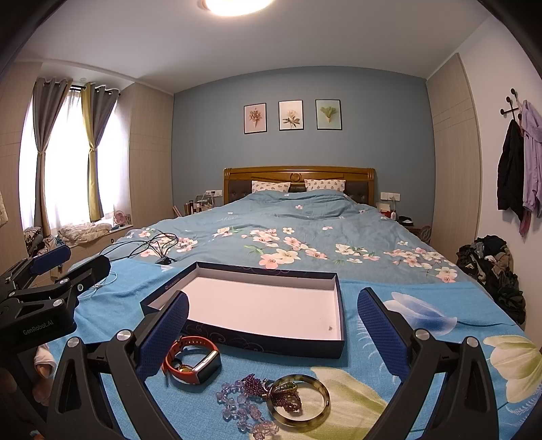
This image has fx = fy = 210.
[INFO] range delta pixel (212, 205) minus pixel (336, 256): 1.90m.
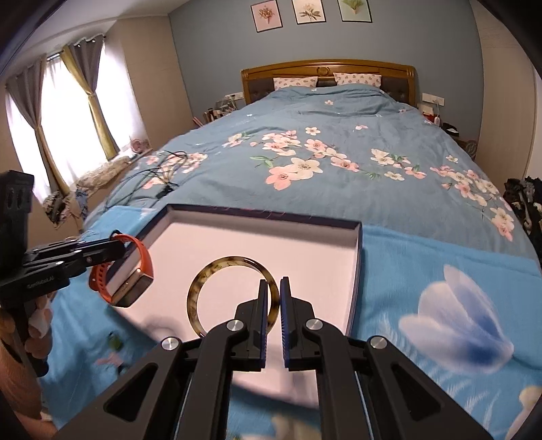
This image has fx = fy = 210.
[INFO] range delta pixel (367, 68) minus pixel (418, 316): 1.15m.
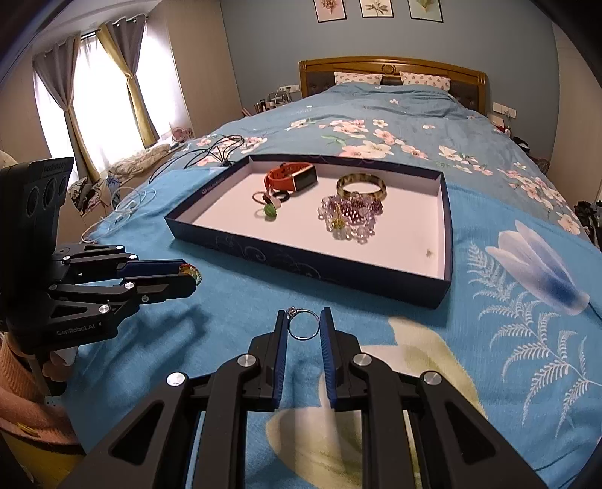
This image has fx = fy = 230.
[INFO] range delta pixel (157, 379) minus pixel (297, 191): -0.15m.
